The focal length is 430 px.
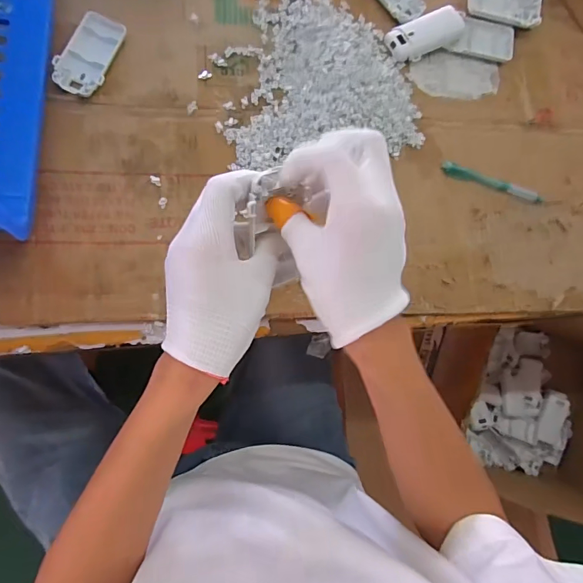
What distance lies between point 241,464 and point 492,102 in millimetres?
538

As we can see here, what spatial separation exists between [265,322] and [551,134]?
0.427 m

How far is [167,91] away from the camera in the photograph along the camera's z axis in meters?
0.468

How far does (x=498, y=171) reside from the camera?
0.542m

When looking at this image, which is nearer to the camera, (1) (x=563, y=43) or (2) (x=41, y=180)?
(2) (x=41, y=180)

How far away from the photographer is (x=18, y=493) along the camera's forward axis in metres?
0.505

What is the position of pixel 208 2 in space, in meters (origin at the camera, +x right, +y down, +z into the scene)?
(-0.097, -0.333, 0.492)

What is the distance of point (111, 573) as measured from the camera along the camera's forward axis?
1.000 ft

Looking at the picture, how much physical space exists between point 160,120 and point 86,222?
0.136 meters

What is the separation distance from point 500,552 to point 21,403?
0.531 m

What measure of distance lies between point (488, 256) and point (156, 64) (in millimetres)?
434

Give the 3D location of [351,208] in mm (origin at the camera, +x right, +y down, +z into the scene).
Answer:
(36, -51, 269)

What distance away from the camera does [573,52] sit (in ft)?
1.901

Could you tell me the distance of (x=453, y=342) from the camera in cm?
76.2

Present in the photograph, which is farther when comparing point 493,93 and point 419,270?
point 493,93

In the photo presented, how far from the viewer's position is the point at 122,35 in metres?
0.458

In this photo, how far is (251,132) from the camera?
477 millimetres

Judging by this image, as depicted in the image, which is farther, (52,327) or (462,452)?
(52,327)

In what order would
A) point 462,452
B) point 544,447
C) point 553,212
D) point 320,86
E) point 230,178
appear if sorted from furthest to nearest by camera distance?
point 544,447 → point 553,212 → point 320,86 → point 462,452 → point 230,178

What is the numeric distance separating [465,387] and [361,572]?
41.7cm

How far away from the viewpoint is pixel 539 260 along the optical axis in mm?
529

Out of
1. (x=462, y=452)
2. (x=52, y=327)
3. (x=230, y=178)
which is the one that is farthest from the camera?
(x=52, y=327)

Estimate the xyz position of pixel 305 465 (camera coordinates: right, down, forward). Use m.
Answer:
(0.016, 0.220, 0.551)
